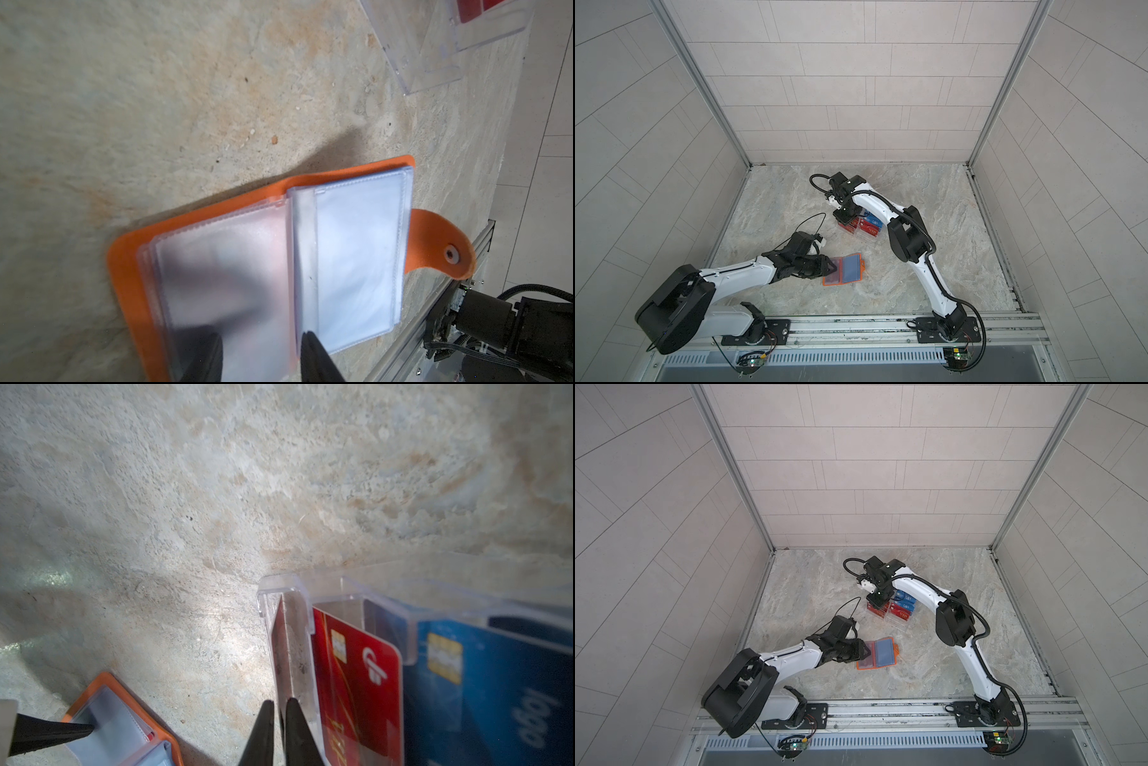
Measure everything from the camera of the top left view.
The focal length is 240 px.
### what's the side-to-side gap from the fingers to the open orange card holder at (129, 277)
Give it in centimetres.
left by 4.0 centimeters

